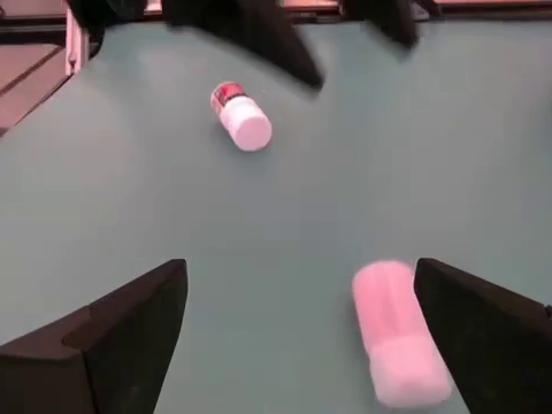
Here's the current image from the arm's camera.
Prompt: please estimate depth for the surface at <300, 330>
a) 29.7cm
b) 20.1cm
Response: b

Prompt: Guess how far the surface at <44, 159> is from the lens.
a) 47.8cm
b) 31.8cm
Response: b

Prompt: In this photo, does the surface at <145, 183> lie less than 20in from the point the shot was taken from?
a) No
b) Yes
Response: b

